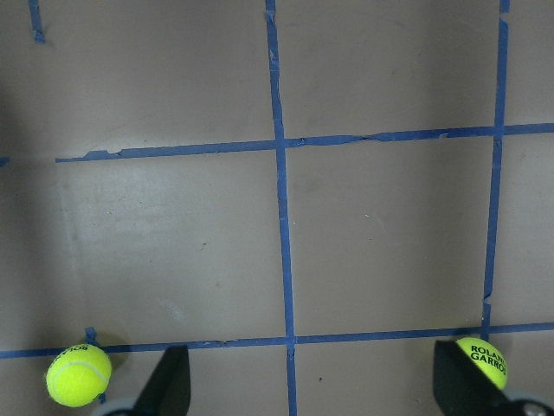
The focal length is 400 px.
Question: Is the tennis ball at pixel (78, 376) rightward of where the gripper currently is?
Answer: Nope

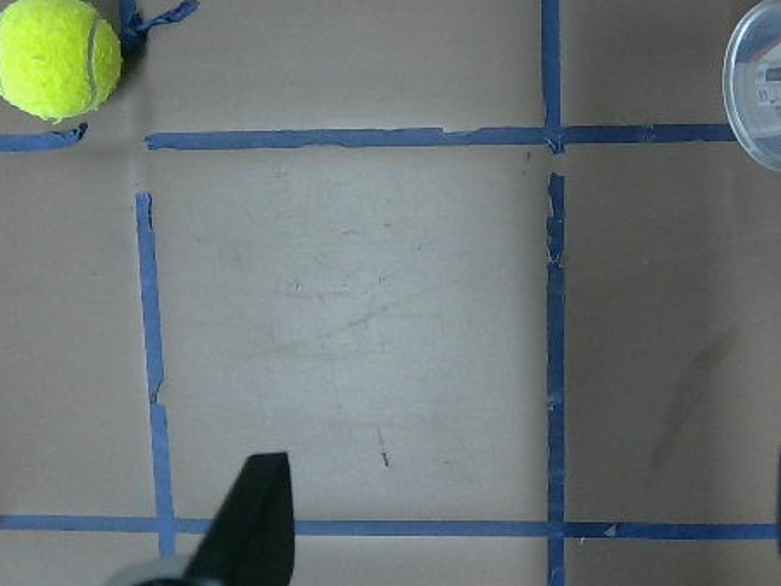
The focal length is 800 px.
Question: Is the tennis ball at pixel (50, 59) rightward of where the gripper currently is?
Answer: Nope

